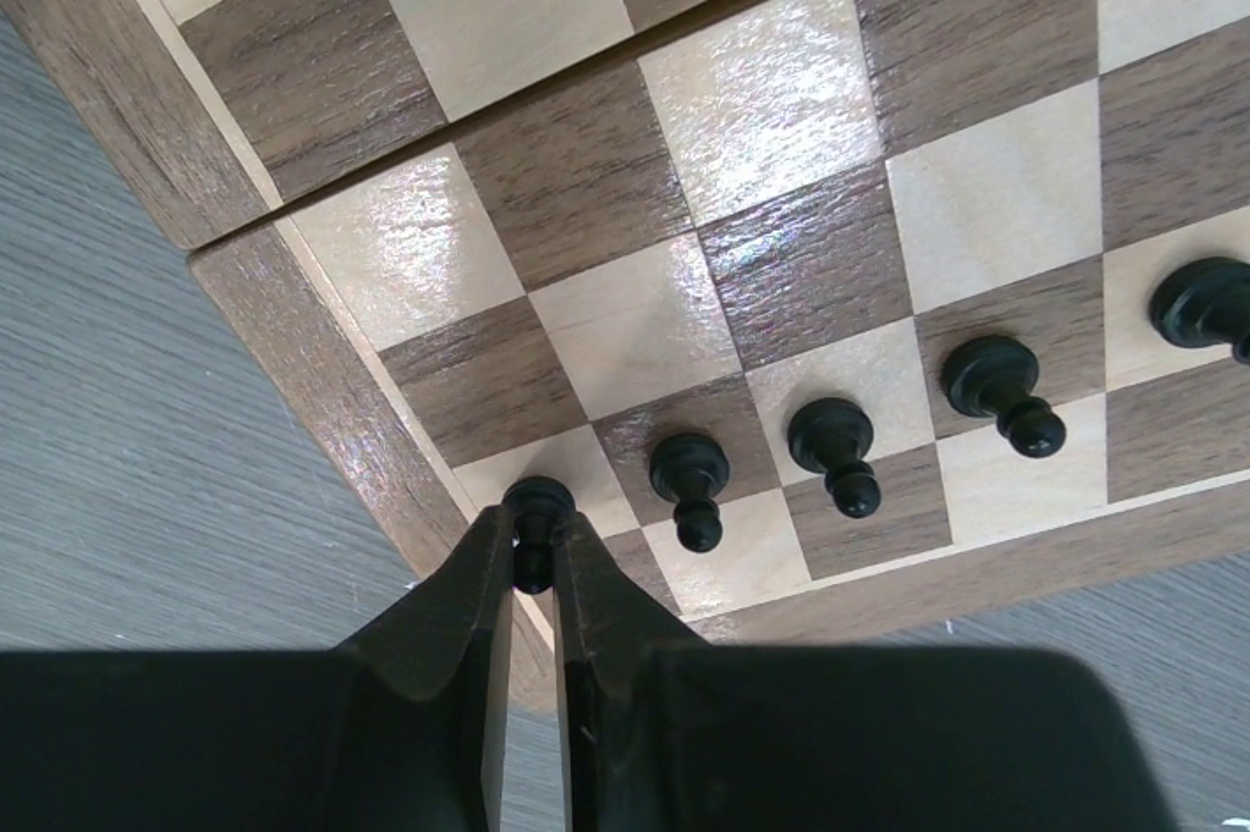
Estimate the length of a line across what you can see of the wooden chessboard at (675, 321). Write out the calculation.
Actual span ~ 16.3 cm
Opposite edges: (229, 321), (1147, 321)
Span in pixels = 1147 - 229 = 918 px
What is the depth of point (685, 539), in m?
0.143
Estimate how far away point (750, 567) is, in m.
0.170
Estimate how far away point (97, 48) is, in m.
0.114
